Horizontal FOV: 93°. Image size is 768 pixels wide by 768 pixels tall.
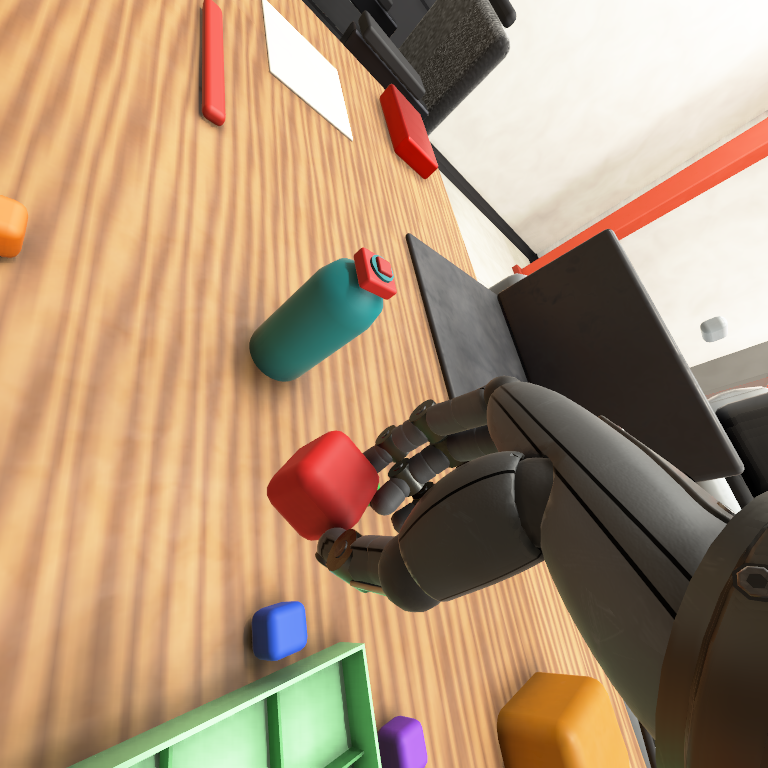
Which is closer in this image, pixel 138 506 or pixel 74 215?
pixel 138 506

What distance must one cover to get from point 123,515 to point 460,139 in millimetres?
4637

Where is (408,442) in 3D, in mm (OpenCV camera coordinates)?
(10, 25, 152)

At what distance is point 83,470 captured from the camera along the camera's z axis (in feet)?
0.816

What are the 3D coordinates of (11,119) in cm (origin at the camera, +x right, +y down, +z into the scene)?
(-31.3, -22.2, 30.5)

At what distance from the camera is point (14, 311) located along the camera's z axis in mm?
256

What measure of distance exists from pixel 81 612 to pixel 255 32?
91.2 cm

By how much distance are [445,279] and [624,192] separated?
5.805 metres

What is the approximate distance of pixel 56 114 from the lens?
33.4 centimetres

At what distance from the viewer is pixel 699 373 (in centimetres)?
428.8

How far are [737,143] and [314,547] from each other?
526.2 centimetres

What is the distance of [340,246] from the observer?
1.947 feet

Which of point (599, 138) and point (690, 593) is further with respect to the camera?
point (599, 138)

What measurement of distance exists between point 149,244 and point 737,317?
5.747 metres

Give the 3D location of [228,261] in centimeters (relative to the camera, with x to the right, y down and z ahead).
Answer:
(-17.7, -14.0, 41.2)

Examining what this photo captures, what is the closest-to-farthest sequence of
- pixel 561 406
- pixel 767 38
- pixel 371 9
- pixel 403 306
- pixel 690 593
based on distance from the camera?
pixel 690 593, pixel 561 406, pixel 403 306, pixel 371 9, pixel 767 38

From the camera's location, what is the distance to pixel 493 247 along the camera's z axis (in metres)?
4.559

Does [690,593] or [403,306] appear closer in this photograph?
[690,593]

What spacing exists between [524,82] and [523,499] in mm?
4669

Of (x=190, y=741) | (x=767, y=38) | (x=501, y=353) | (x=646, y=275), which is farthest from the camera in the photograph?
(x=646, y=275)

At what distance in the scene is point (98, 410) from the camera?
268 mm

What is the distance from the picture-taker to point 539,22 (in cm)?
305.9

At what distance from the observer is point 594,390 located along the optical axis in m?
0.840
